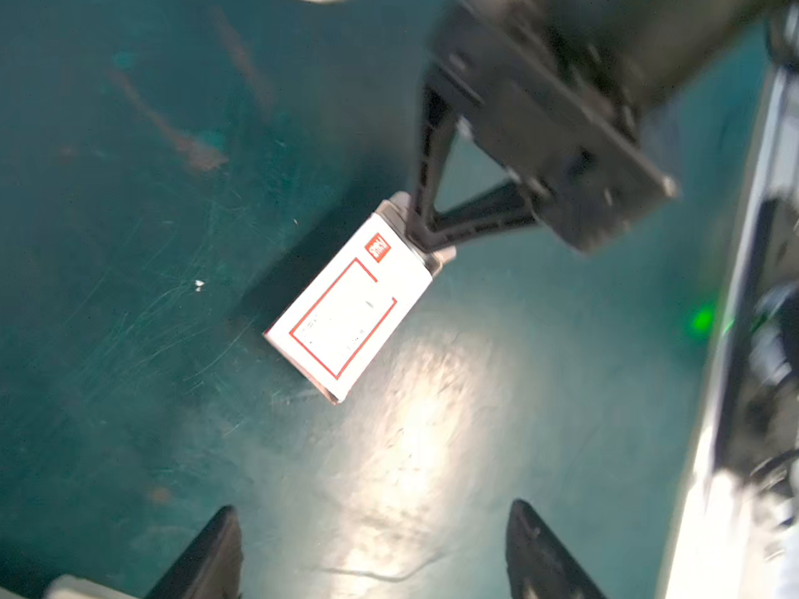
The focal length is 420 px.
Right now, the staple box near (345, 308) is 8.9 cm from the gripper tips.
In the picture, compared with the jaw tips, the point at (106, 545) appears lower.
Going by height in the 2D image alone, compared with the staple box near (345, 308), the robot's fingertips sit lower.
